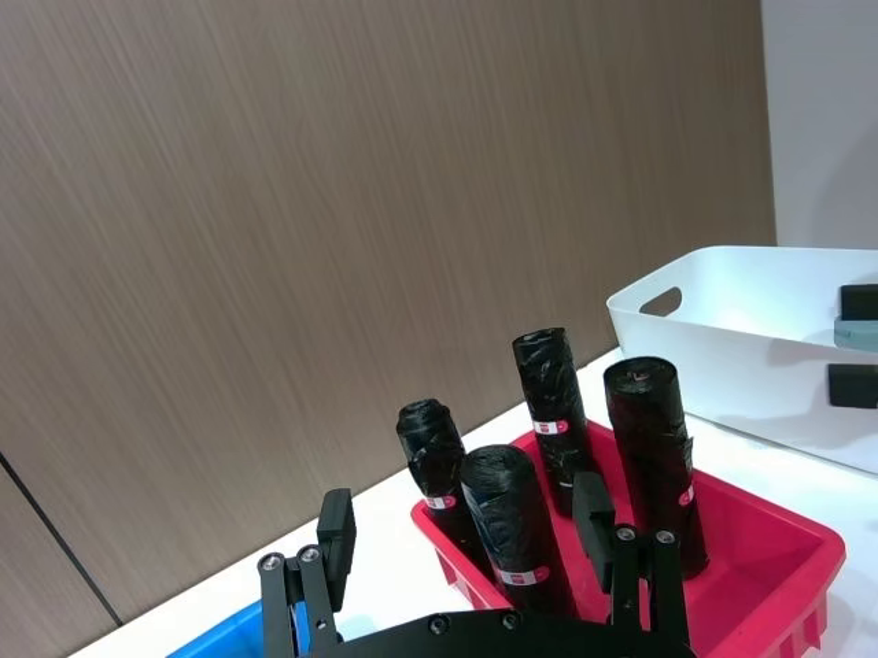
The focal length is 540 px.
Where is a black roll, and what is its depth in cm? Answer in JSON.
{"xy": [498, 476], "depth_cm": 29.6}
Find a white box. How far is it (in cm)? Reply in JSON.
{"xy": [751, 348], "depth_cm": 45.1}
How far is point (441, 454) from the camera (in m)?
0.385
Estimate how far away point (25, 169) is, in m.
0.423
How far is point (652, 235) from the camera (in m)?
0.736
